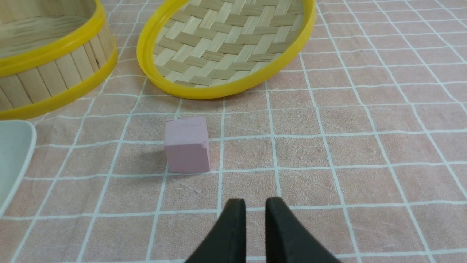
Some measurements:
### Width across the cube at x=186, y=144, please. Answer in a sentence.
I'd put it at 1.3 in.

